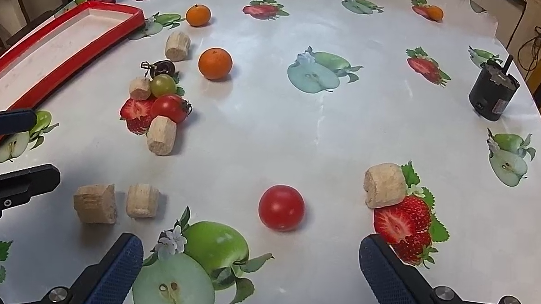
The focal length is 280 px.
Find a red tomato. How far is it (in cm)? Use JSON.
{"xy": [282, 206], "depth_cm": 18.2}
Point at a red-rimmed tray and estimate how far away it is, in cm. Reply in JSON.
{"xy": [69, 42], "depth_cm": 37.0}
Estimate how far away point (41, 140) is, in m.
0.248
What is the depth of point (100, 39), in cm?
31.5
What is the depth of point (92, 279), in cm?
7.3
